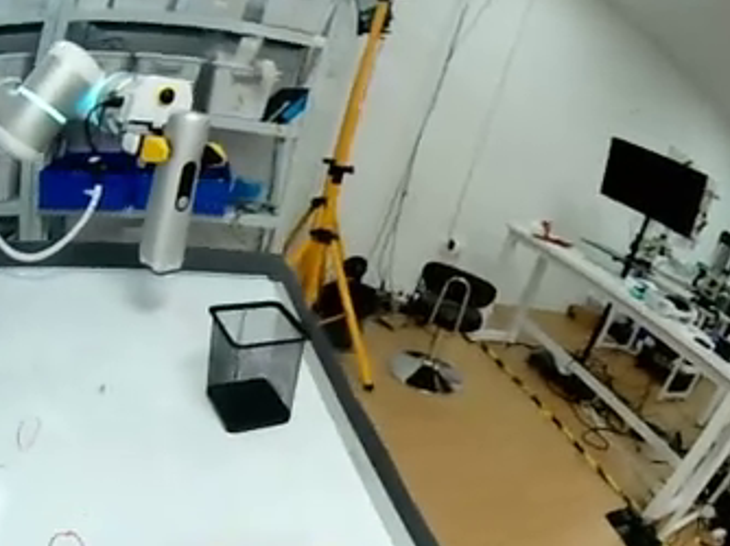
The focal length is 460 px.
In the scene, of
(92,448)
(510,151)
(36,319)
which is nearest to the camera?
(92,448)

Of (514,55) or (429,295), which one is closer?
(429,295)

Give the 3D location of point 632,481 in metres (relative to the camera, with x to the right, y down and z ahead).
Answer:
(1.230, 0.915, 1.691)

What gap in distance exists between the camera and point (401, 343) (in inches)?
96.14

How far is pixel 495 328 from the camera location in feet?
9.53

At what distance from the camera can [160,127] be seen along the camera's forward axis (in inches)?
20.33

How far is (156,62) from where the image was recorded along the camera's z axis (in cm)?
163.9

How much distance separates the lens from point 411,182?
2807 mm

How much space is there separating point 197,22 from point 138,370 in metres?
1.68

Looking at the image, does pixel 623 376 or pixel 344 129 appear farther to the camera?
pixel 623 376

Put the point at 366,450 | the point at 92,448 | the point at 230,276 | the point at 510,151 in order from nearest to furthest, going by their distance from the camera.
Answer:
the point at 92,448
the point at 366,450
the point at 230,276
the point at 510,151

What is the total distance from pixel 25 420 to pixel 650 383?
355.2cm

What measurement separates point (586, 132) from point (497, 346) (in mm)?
1801

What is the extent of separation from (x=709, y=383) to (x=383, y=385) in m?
3.36

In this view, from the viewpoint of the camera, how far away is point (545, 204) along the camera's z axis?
3.20m

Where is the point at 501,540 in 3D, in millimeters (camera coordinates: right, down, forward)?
(439, 862, 1267)

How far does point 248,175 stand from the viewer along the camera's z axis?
2.35 m

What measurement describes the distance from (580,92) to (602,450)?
8.180ft

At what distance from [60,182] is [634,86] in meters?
3.85

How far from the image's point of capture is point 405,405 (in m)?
1.91

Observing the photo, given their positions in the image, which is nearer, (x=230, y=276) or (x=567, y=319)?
(x=230, y=276)

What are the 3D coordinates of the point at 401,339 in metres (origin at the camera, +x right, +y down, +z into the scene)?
(0.197, 0.365, 2.506)

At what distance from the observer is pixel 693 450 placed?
1316 millimetres
